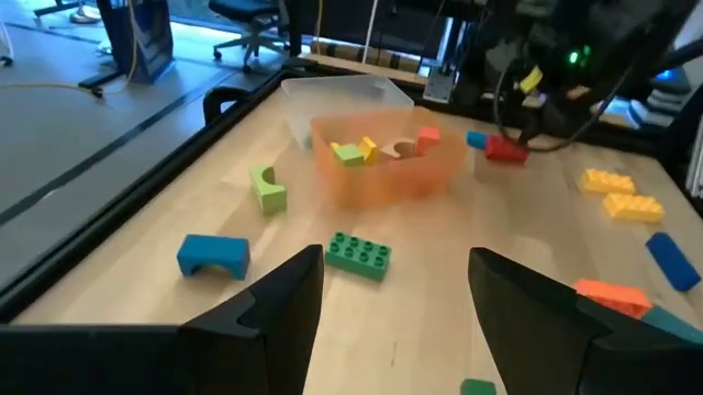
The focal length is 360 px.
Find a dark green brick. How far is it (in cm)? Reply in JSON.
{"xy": [357, 256], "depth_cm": 36.6}
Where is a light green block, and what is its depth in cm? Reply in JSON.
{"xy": [271, 193], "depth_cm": 41.5}
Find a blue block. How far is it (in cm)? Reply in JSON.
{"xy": [205, 250], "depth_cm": 34.1}
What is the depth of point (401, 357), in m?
0.309
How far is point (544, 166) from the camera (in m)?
0.575
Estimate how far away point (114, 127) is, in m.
2.178
